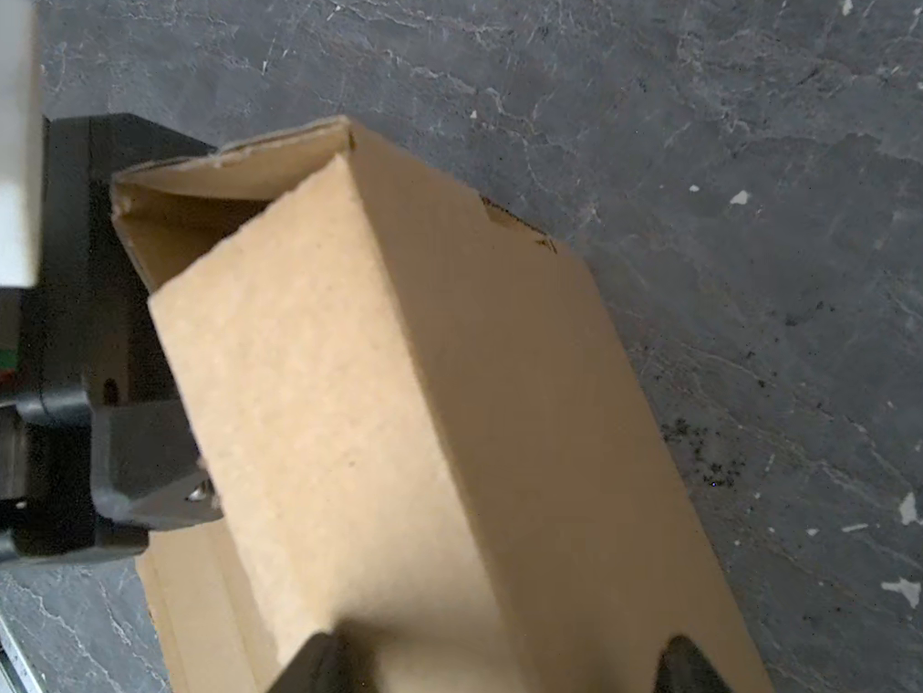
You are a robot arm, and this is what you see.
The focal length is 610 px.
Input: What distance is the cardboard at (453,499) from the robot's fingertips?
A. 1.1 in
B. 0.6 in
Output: A.
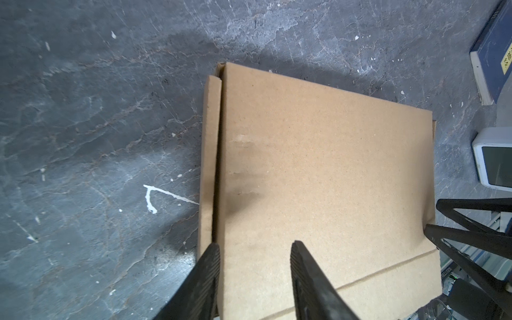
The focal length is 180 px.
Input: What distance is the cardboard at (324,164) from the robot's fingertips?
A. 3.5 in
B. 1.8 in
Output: A.
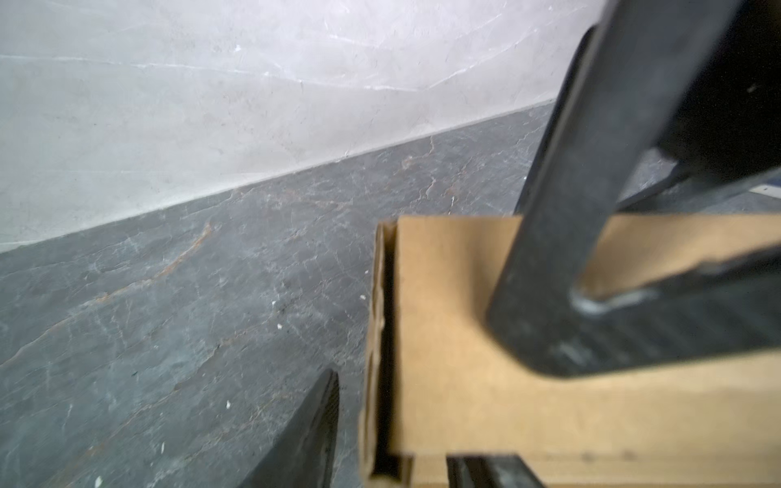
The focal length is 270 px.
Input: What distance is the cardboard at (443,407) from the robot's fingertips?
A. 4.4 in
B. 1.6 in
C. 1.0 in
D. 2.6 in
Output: B.
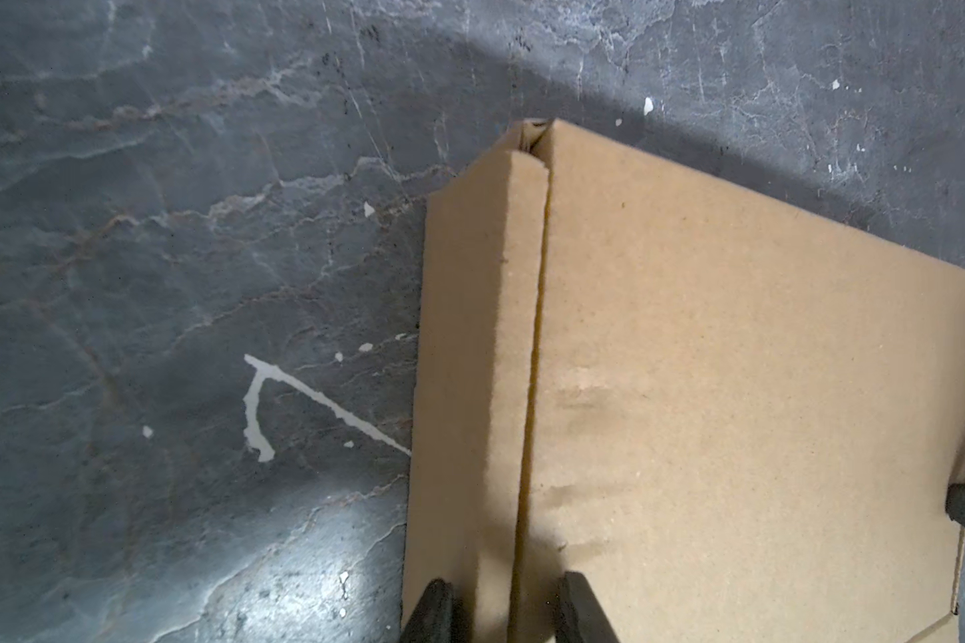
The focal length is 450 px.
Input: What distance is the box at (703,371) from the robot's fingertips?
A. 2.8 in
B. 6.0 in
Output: A.
